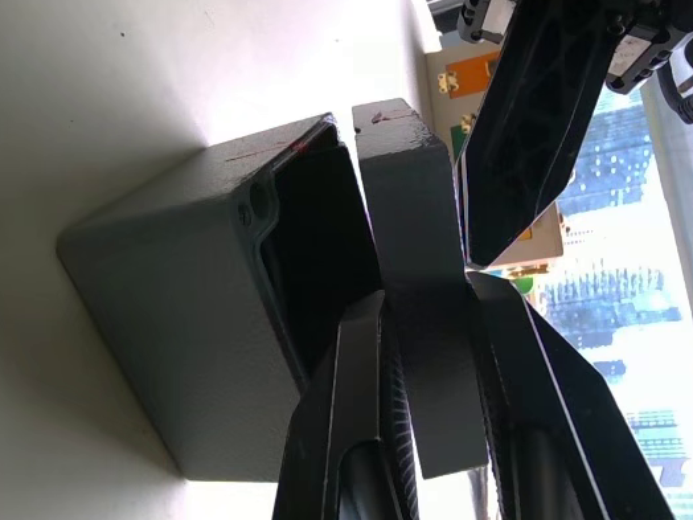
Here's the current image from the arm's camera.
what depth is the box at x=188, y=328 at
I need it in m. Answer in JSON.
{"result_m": 0.099}
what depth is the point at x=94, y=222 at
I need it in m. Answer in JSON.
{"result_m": 0.094}
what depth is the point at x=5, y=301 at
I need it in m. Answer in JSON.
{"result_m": 0.085}
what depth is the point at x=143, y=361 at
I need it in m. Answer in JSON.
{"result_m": 0.104}
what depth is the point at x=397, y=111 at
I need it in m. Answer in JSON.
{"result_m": 0.120}
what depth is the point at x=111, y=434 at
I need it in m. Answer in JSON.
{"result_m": 0.102}
